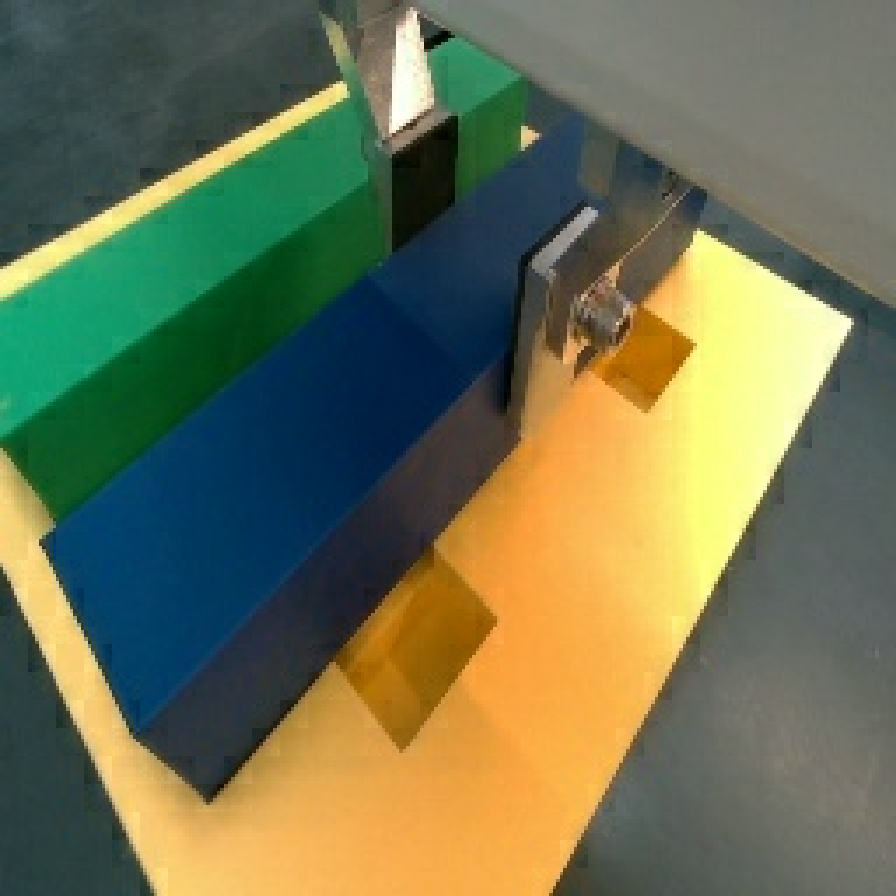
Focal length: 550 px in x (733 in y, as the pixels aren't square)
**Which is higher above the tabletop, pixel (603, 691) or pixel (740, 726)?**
pixel (603, 691)

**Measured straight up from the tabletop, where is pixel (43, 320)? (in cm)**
8.0

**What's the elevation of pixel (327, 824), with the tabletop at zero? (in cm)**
5.3

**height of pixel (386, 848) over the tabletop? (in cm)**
5.3

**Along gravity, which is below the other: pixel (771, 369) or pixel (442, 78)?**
pixel (771, 369)

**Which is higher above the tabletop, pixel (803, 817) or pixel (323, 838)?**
pixel (323, 838)

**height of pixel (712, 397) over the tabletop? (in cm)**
5.3

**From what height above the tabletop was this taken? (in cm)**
17.5

